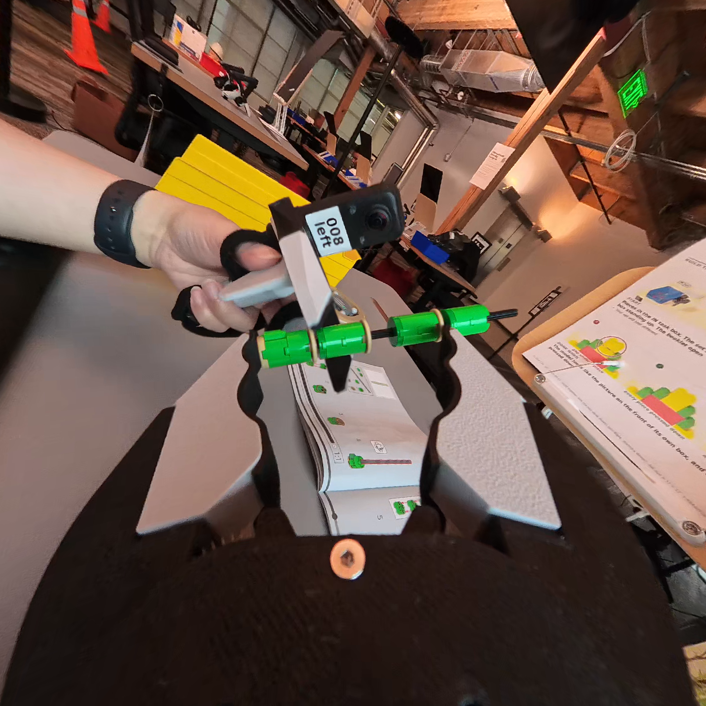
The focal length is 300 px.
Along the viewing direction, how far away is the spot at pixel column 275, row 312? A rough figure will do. about 23 centimeters
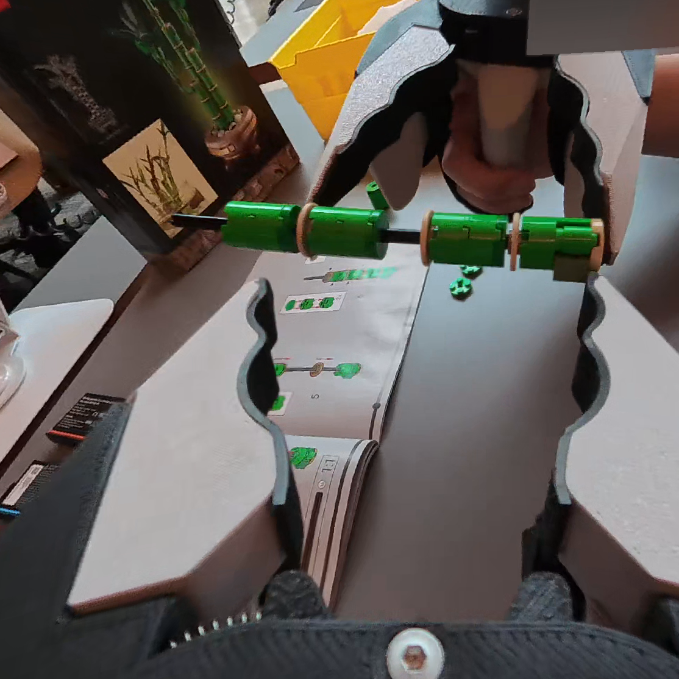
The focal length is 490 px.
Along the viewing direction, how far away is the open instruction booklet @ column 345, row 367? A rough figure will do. about 34 centimeters
